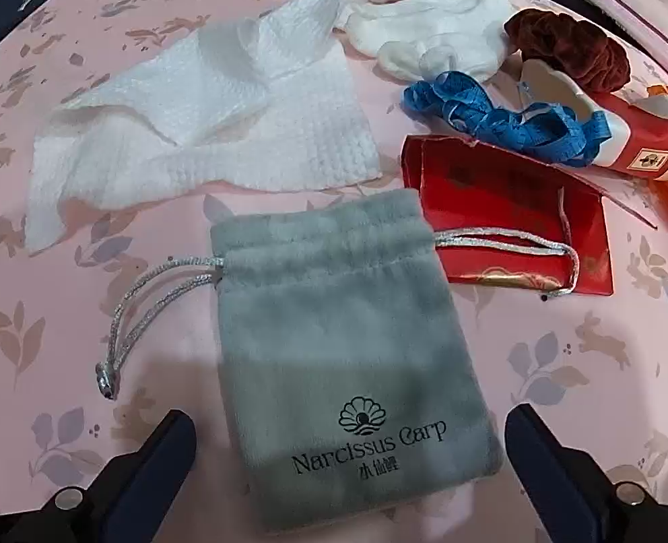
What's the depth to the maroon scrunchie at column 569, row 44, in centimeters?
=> ~14.6 centimeters
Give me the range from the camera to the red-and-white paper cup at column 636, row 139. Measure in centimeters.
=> ~13.6 centimeters
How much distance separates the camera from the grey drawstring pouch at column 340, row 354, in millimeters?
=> ~121 millimeters
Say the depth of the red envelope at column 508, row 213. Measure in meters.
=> ~0.144 meters
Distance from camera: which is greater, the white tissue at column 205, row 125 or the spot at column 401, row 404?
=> The white tissue at column 205, row 125
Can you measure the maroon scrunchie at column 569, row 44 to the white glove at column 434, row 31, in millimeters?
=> ~67 millimeters
